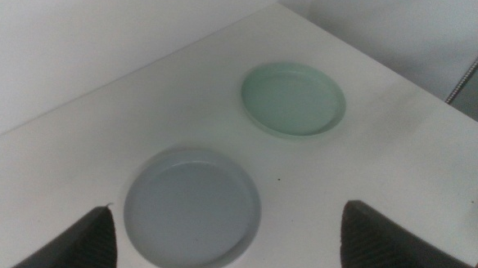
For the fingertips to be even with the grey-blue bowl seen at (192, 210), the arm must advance 362 millimetres.
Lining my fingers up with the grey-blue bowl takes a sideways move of 37 millimetres to the left.
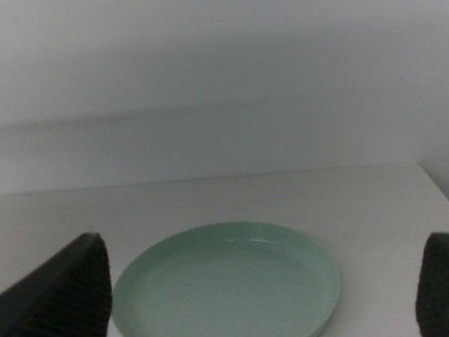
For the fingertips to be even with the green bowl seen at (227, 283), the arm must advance 279 millimetres.
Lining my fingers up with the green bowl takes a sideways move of 17 millimetres to the left.
